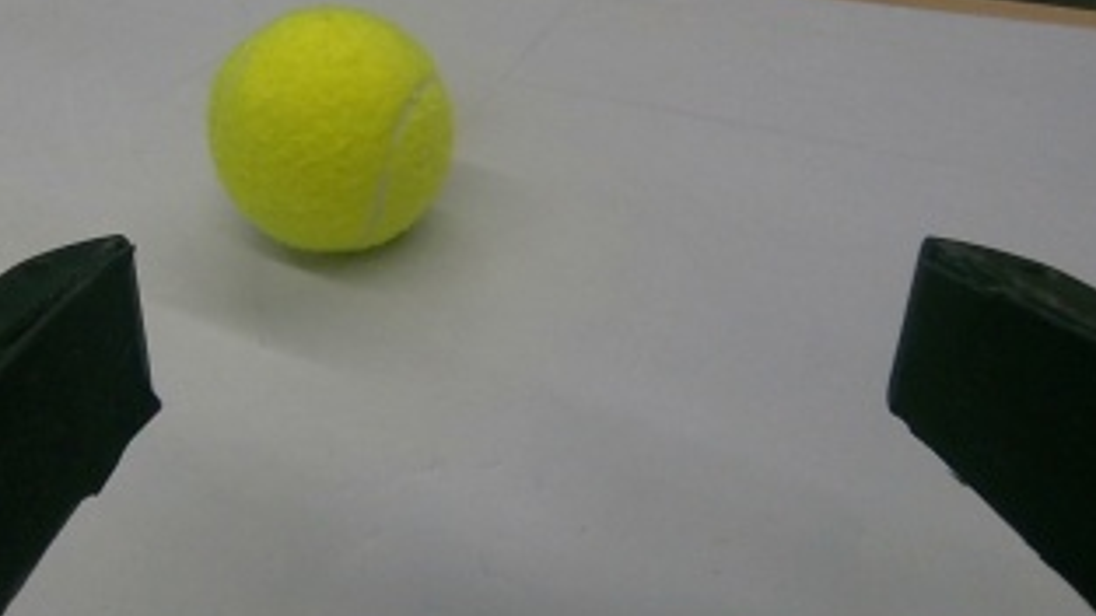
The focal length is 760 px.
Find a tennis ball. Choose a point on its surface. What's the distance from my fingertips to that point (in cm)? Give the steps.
Where the fingertips would meet: at (514, 285), depth ≈ 11.2 cm
Tennis ball: at (327, 103), depth ≈ 18.1 cm
Forward = object depth - fingertip depth = 18.1 - 11.2 = 6.9 cm
Right of the fingertips ≈ -3.9 cm
Down from the fingertips ≈ -3.9 cm
Straight-line distance = sqrt(forward^2 + right^2 + down^2) = sqrt(6.9^2 + (-3.9)^2 + (-3.9)^2) = 8.8 cm
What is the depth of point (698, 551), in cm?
15.1
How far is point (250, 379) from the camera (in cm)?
18.5
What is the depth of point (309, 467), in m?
0.165
